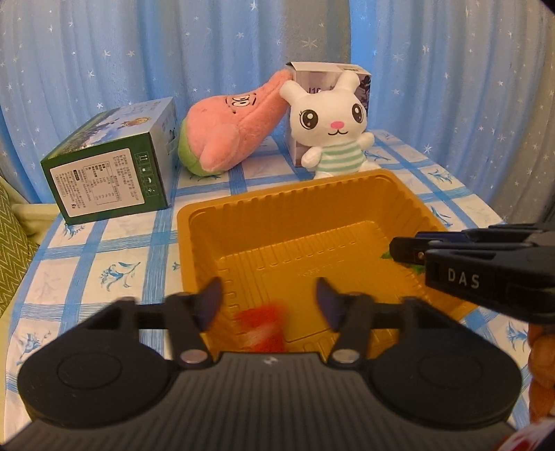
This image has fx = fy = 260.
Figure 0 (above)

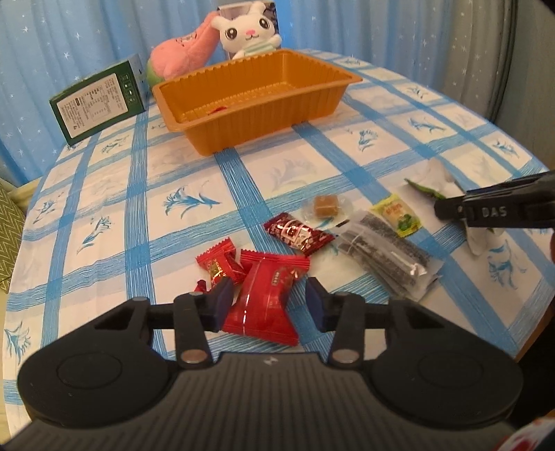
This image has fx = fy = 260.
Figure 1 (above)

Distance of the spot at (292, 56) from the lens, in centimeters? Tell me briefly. Depth: 41.1cm.
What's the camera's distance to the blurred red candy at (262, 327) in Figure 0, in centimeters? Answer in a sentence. The blurred red candy at (262, 327) in Figure 0 sits about 22.8cm away.
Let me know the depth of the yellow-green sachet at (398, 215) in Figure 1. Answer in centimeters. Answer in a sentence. It's about 20.5cm away.
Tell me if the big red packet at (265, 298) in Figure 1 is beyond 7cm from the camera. yes
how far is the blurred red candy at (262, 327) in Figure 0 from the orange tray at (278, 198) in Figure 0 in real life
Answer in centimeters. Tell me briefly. Just about 13.8cm.
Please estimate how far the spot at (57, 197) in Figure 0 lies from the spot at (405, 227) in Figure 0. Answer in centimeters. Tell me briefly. Just about 51.5cm.
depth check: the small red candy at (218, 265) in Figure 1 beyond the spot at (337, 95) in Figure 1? no
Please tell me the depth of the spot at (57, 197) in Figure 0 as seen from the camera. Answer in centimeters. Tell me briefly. Roughly 31.4cm.
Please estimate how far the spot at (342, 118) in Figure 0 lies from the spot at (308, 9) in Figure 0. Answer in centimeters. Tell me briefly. 32.3cm
